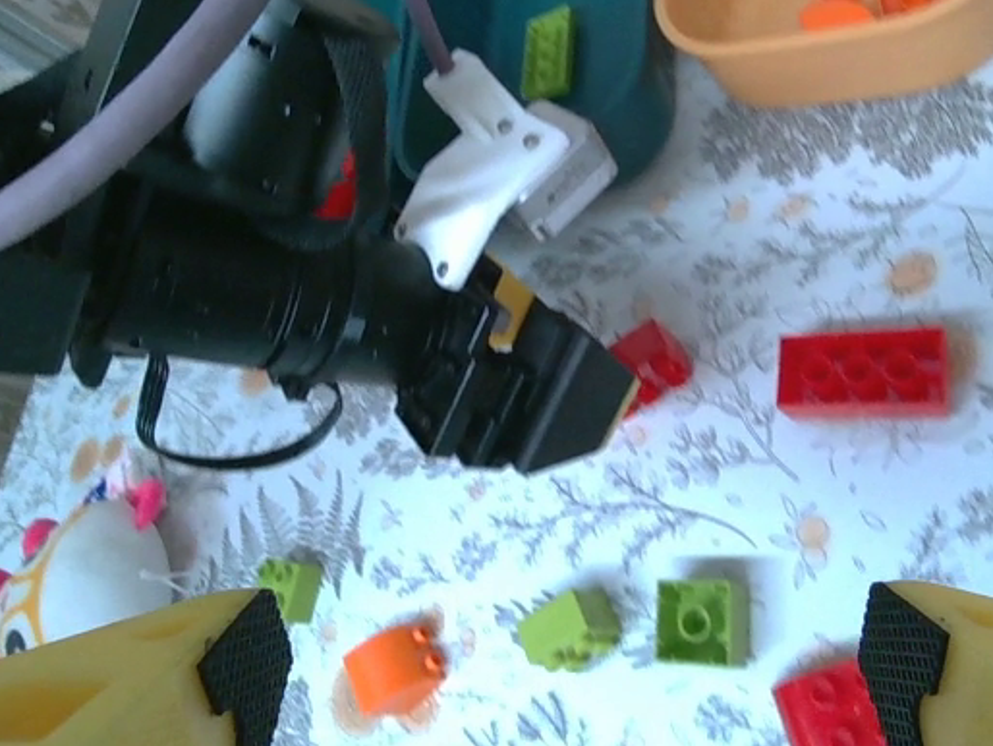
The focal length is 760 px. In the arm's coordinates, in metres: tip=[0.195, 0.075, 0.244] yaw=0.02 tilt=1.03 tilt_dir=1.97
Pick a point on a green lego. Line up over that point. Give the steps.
Green lego: pixel (570, 631)
Going straight down, the gripper lands at: (909, 680)
Error right in the image ≈ -0.122 m
Error up in the image ≈ 0.023 m
Image right, in the arm's axes = (cos(yaw), sin(yaw)) = (cos(0.02), sin(0.02)) = (1.000, 0.020)
Image up, in the arm's axes = (-sin(yaw), cos(yaw)) = (-0.020, 1.000)
Move = error right · image right + error up · image up = -0.122 · (1.000, 0.020) + 0.023 · (-0.020, 1.000) = (-0.122, 0.021) m
Target = tip + move = (0.195, 0.075) + (-0.122, 0.021) = (0.073, 0.096) m
Distance to move = √((-0.122)² + 0.021²) = 0.124 m
Lined up already (within 0.02 m)? 0.124 ≥ 0.02, so no
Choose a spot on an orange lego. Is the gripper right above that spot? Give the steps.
Orange lego: pixel (395, 669)
Going straight down, the gripper lands at: (909, 680)
Error right in the image ≈ -0.225 m
Error up in the image ≈ 0.013 m
Image right, in the arm's axes = (cos(yaw), sin(yaw)) = (cos(0.02), sin(0.02)) = (1.000, 0.020)
Image up, in the arm's axes = (-sin(yaw), cos(yaw)) = (-0.020, 1.000)
Move = error right · image right + error up · image up = -0.225 · (1.000, 0.020) + 0.013 · (-0.020, 1.000) = (-0.225, 0.008) m
Target = tip + move = (0.195, 0.075) + (-0.225, 0.008) = (-0.030, 0.083) m
Distance to move = √((-0.225)² + 0.008²) = 0.225 m
Lined up (within 0.02 m)? 0.225 ≥ 0.02, so no
